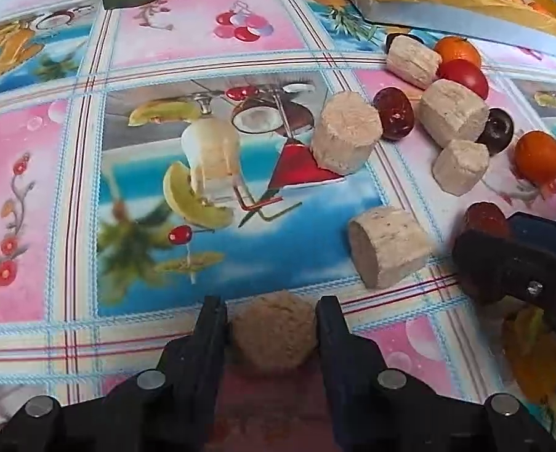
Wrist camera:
### Find which of pixel (173,215) and pixel (396,159) lies farther from the camera.
Pixel (396,159), by depth.

### the camera and pixel (334,136) more than 6.8cm apart? Reply YES or NO.
YES

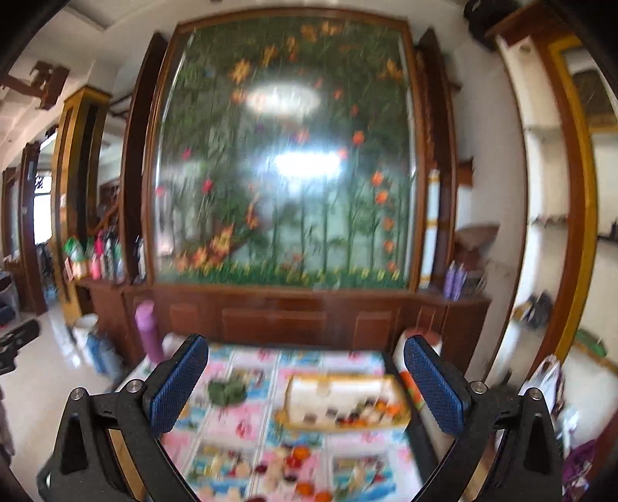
### the camera and pixel (498,260) more than 270cm apart? Reply YES or NO.
NO

